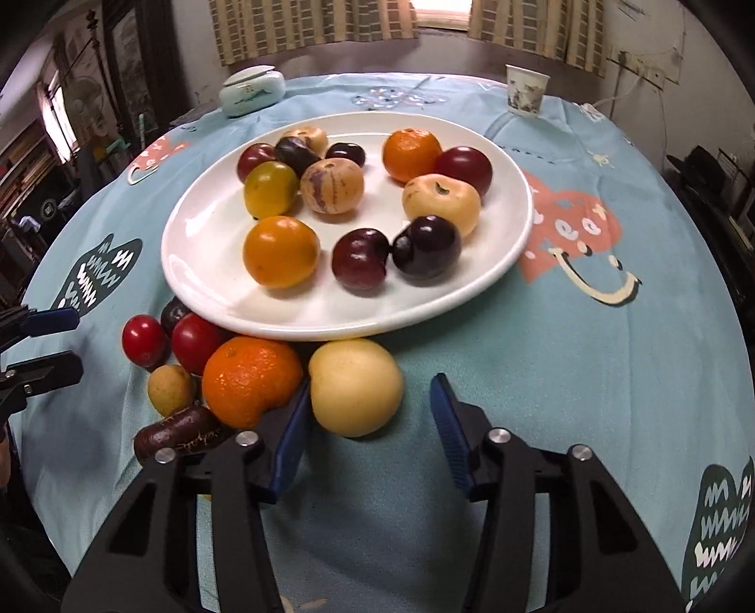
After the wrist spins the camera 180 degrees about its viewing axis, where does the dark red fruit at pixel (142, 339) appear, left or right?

Right

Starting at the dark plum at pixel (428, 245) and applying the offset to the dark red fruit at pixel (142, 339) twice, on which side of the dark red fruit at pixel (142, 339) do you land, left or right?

Left

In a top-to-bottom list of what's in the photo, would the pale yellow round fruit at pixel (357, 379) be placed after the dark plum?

Yes

